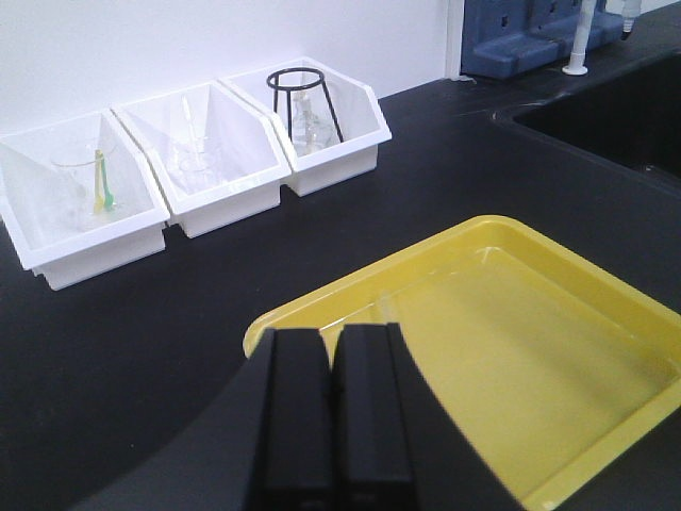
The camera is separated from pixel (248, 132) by seven hundred two millimetres.
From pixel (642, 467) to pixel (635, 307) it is one hundred forty-four millimetres.
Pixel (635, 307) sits four hundred sixty-nine millimetres from the camera.
